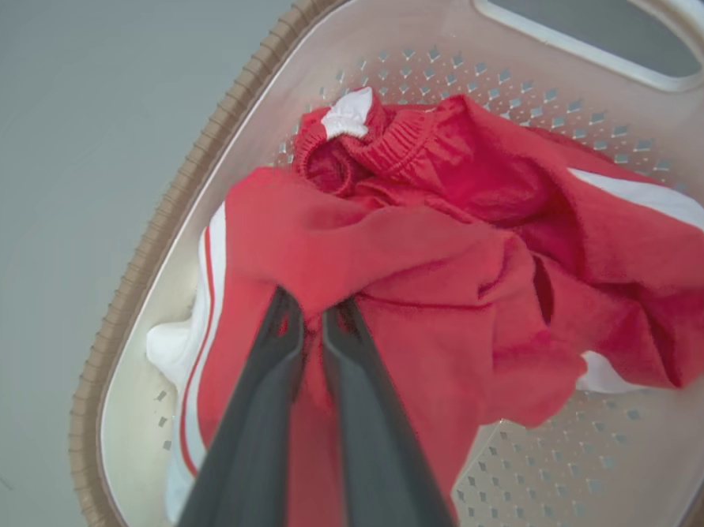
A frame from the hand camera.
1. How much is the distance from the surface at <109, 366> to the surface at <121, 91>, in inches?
11.0 inches
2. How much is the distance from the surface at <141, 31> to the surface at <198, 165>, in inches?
10.4 inches
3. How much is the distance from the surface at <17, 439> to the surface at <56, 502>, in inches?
2.7 inches
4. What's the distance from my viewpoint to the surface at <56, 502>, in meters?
0.319 meters
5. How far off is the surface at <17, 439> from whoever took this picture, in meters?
0.323 meters
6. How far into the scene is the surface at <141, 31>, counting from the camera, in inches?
13.2 inches
